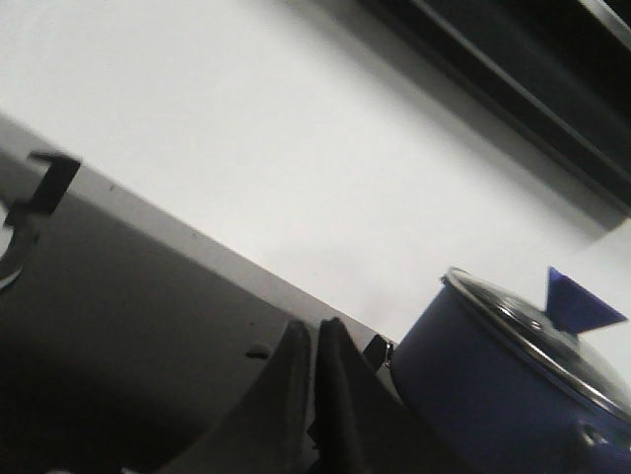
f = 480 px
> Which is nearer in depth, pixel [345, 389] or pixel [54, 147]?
pixel [345, 389]
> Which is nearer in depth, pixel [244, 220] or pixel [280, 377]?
pixel [280, 377]
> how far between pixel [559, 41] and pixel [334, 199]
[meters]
0.302
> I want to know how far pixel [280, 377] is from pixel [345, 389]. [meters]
0.012
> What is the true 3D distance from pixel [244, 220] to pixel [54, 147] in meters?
0.219
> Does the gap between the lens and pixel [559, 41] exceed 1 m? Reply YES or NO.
NO
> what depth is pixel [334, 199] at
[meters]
0.586
